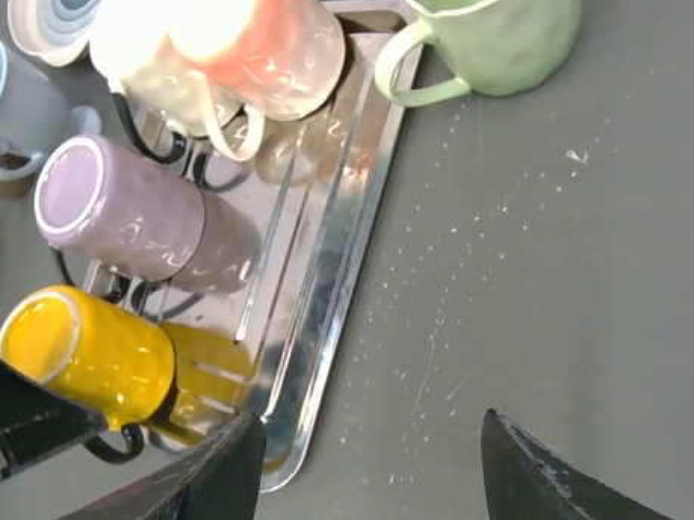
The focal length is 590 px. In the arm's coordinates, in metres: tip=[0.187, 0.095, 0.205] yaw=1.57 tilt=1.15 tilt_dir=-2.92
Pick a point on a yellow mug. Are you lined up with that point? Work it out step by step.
Yellow mug: at (65, 339)
Spot straight below the gripper: (537, 456)
Offset right in the image ~ -0.280 m
Offset up in the image ~ 0.075 m
Image right, in the arm's axes = (cos(yaw), sin(yaw)) = (cos(1.57), sin(1.57)) = (0.001, 1.000)
Image up, in the arm's axes = (-sin(yaw), cos(yaw)) = (-1.000, 0.001)
Move = offset right * image right + offset up * image up = -0.280 * (0.001, 1.000) + 0.075 * (-1.000, 0.001) = (-0.075, -0.280) m
New position = tip + move = (0.187, 0.095) + (-0.075, -0.280) = (0.112, -0.185) m
Distance to move = sqrt((-0.075)**2 + (-0.280)**2) = 0.290 m
Lined up (within 0.02 m)? 0.290 >= 0.02, so no
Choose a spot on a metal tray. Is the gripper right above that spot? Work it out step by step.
Metal tray: at (263, 343)
Spot straight below the gripper: (537, 456)
Offset right in the image ~ -0.185 m
Offset up in the image ~ 0.081 m
Image right, in the arm's axes = (cos(yaw), sin(yaw)) = (cos(1.57), sin(1.57)) = (0.001, 1.000)
Image up, in the arm's axes = (-sin(yaw), cos(yaw)) = (-1.000, 0.001)
Move = offset right * image right + offset up * image up = -0.185 * (0.001, 1.000) + 0.081 * (-1.000, 0.001) = (-0.081, -0.185) m
New position = tip + move = (0.187, 0.095) + (-0.081, -0.185) = (0.106, -0.090) m
Distance to move = sqrt((-0.081)**2 + (-0.185)**2) = 0.202 m
Lined up (within 0.02 m)? 0.202 >= 0.02, so no
